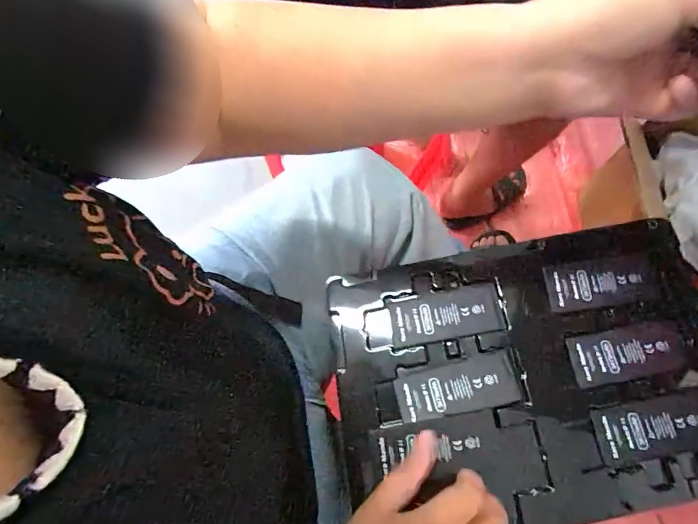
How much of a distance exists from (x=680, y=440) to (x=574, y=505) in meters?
0.100

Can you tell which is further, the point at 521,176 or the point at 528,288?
the point at 521,176

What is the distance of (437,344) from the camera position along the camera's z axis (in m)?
0.367

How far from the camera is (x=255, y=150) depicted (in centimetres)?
29.0

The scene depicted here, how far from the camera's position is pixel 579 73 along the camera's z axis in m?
0.190

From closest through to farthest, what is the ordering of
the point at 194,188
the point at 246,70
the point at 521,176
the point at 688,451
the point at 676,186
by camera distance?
the point at 246,70
the point at 688,451
the point at 194,188
the point at 676,186
the point at 521,176

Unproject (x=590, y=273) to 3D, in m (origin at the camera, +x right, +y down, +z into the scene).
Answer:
(0.218, 0.010, 0.356)

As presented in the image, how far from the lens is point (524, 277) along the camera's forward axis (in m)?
0.369

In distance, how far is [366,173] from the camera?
1.692 feet

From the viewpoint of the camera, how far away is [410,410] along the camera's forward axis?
347 mm

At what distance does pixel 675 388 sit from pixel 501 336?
145mm

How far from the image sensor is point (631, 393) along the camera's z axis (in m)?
0.323

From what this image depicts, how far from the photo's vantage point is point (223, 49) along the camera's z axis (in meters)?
0.259

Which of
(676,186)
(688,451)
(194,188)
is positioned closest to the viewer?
(688,451)

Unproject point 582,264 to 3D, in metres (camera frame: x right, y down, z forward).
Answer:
(0.212, 0.002, 0.358)

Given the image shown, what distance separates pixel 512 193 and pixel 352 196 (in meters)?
0.654

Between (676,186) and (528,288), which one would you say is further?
(676,186)

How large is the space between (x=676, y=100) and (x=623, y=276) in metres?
0.198

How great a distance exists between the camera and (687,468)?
0.987ft

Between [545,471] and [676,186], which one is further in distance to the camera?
[676,186]

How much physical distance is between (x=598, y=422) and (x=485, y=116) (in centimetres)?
26.4

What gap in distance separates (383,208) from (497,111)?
1.009 ft

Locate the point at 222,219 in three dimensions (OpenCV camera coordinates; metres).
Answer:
(-0.127, -0.044, 0.456)
